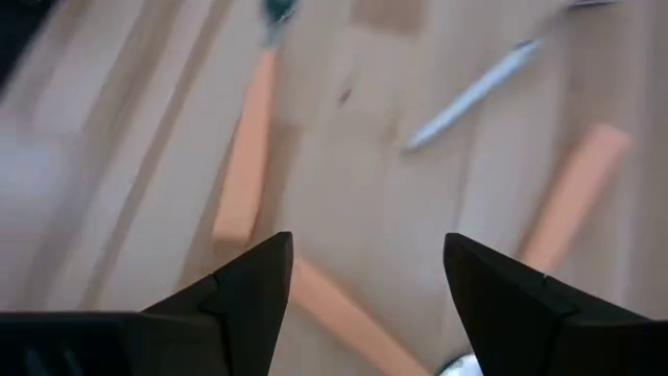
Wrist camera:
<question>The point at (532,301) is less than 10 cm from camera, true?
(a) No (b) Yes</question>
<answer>b</answer>
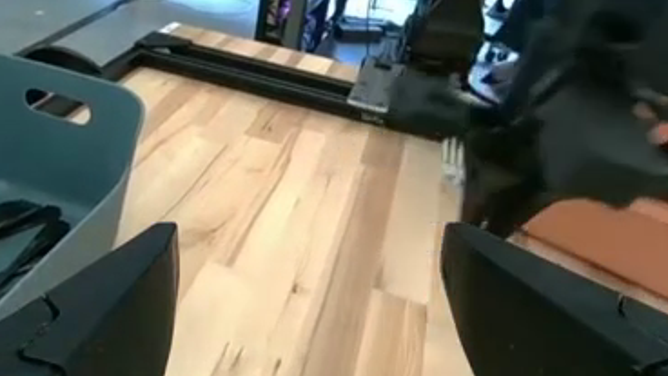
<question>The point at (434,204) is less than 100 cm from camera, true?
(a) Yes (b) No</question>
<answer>a</answer>
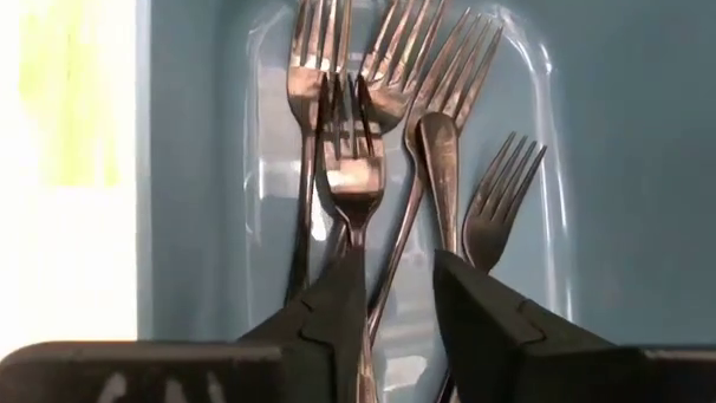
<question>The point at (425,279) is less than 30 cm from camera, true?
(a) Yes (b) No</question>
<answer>a</answer>
